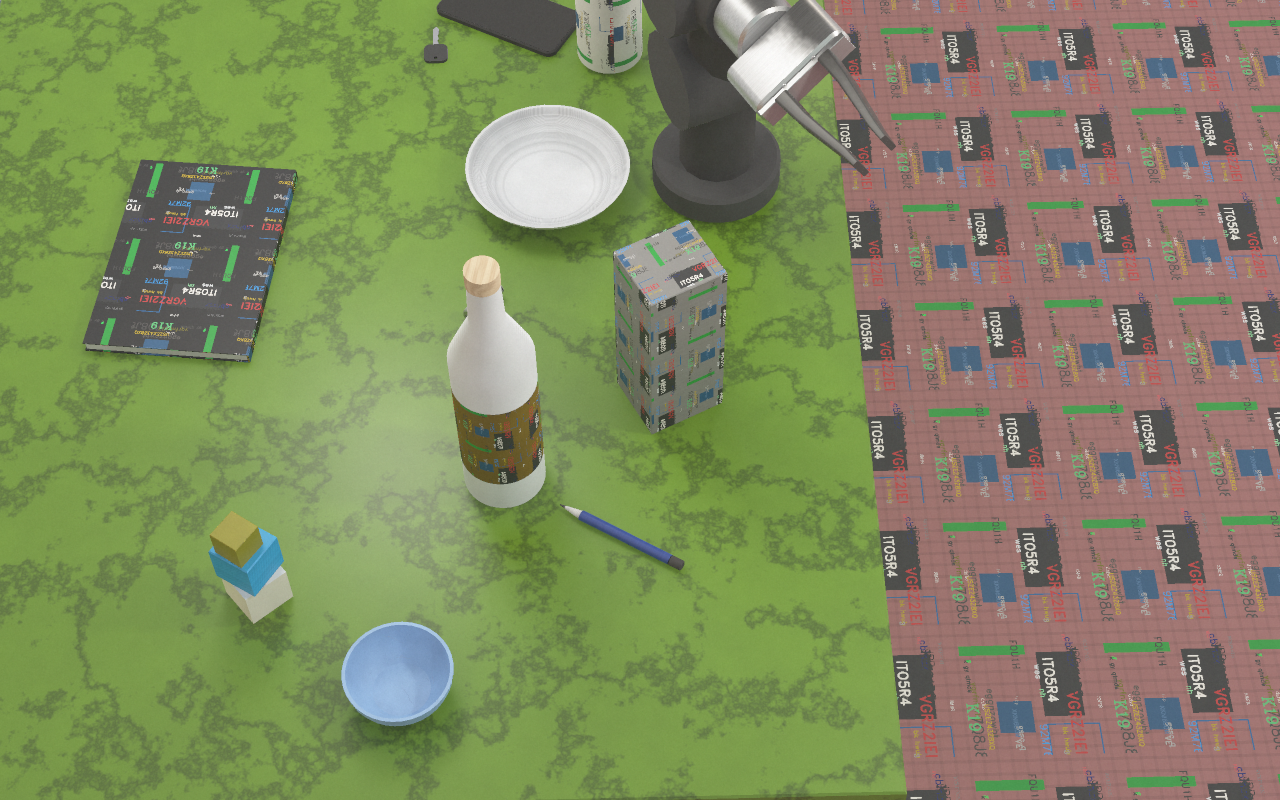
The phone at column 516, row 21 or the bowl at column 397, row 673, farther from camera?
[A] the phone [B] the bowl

[A] the phone

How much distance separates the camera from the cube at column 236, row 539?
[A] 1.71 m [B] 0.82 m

[A] 1.71 m

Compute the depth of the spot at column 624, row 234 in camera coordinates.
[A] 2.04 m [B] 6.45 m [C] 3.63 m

[A] 2.04 m

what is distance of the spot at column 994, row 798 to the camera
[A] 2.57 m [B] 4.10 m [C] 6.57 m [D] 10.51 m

[A] 2.57 m

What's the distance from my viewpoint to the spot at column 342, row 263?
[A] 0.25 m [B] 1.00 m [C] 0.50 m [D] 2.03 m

[D] 2.03 m

